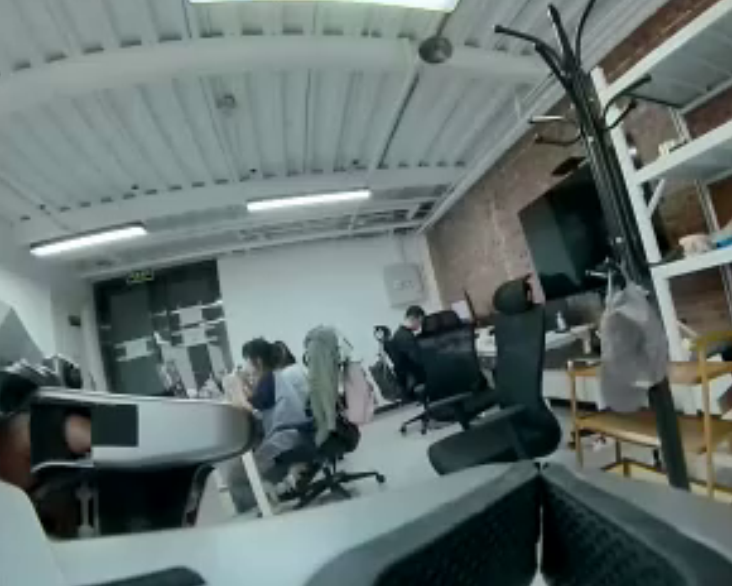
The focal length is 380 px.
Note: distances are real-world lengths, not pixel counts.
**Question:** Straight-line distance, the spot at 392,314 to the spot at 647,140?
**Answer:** About 13.1 feet

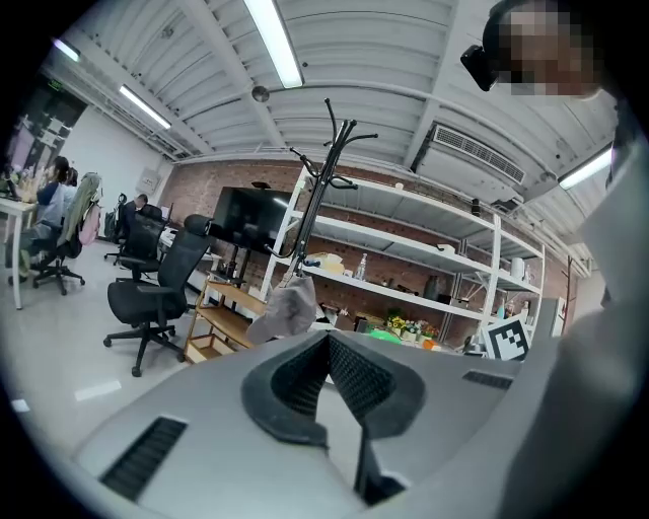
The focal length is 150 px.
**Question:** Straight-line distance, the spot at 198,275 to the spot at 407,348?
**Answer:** About 9.7 feet

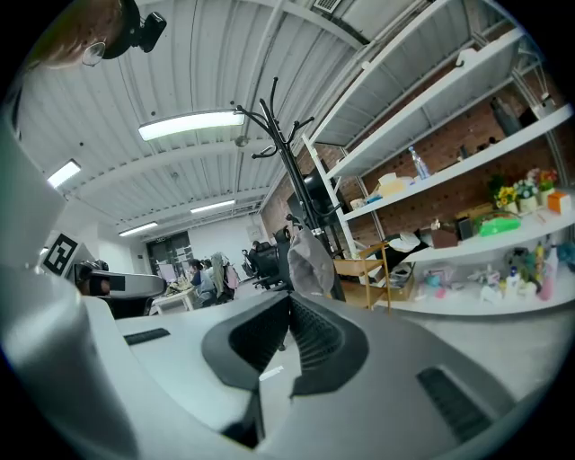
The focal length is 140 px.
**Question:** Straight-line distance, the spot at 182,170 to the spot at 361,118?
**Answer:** About 9.6 feet

